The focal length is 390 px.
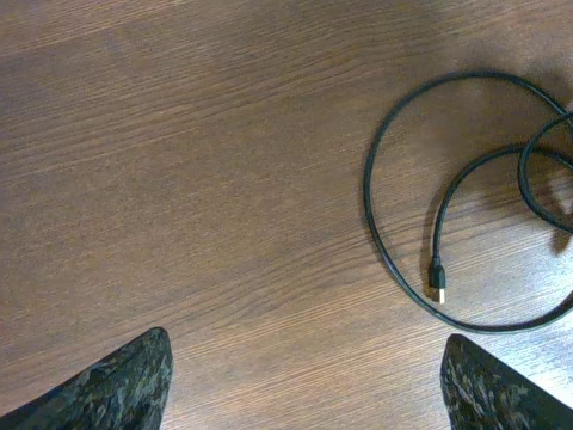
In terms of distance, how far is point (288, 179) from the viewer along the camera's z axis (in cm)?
33.9

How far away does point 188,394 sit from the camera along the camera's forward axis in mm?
339

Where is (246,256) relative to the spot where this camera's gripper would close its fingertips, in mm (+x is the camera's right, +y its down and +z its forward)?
(-40, 2, 244)

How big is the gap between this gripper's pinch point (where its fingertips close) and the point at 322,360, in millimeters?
261

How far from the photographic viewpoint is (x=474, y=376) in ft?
0.266

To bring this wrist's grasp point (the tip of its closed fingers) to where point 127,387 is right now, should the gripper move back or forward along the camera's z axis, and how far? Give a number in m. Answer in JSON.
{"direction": "back", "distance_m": 0.018}

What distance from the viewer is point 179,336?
13.36 inches

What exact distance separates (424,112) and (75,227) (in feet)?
1.044

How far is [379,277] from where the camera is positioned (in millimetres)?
337

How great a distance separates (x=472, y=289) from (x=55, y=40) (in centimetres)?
42.3

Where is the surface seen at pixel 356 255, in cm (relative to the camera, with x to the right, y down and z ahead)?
(6.2, 3.5, 33.7)

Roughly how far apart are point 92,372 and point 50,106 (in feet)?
1.115

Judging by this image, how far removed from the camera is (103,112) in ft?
1.123

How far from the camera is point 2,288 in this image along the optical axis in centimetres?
34.2

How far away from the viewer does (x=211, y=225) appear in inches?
13.37

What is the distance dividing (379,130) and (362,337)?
18.2 cm

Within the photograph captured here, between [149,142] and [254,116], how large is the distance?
3.65 inches

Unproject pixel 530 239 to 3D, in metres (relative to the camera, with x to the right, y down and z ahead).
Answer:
(0.222, 0.022, 0.334)

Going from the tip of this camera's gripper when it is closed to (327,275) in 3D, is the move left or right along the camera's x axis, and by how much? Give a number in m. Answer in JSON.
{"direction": "right", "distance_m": 0.030}

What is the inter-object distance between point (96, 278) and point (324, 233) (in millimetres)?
198

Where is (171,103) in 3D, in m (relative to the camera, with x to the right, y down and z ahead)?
(-0.098, -0.096, 0.341)

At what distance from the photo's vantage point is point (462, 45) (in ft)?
1.107
